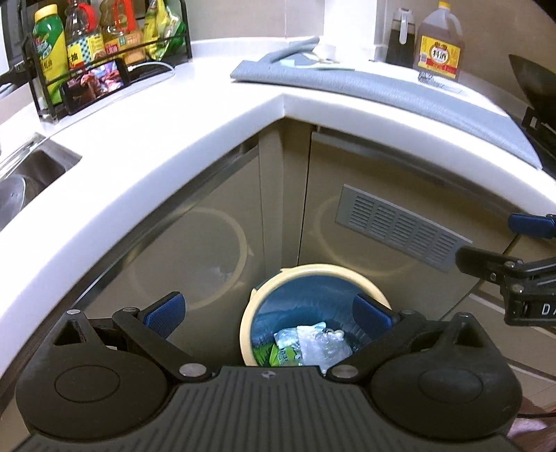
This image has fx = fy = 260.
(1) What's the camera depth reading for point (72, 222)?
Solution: 5.8 inches
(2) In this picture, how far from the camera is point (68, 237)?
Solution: 5.5 inches
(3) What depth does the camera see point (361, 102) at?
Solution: 11.2 inches
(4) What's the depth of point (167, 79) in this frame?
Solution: 16.8 inches
